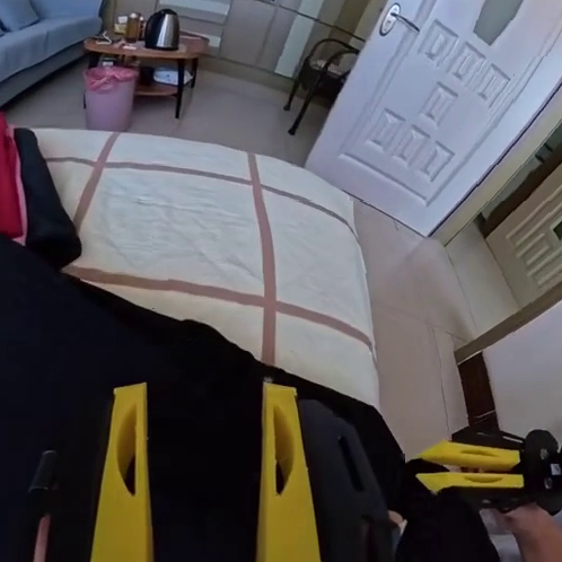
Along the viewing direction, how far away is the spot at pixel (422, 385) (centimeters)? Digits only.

142.3

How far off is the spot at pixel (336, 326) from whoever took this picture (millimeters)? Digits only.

377

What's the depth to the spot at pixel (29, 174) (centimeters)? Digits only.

30.8

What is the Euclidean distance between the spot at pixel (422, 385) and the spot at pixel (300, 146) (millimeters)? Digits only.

1670

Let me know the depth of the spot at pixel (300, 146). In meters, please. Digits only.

2.207

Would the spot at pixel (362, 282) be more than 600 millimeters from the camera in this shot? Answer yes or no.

no

